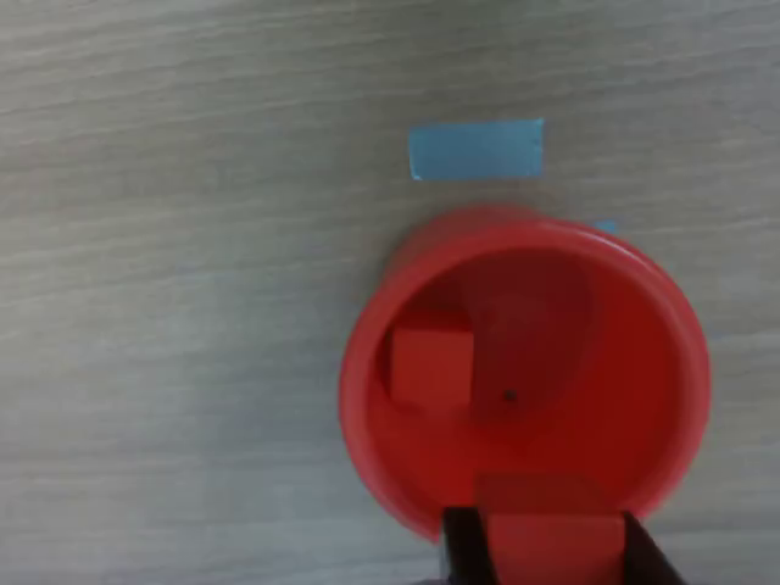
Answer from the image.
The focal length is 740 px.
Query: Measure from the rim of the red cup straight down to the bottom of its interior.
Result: 7 centimeters
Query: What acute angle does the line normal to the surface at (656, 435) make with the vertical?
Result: 85 degrees
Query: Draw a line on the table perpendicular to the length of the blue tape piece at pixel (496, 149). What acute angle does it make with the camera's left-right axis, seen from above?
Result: 89 degrees
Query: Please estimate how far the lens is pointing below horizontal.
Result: 73 degrees
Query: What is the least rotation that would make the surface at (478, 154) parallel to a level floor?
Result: 0 degrees
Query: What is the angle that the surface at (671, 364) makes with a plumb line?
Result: 4 degrees
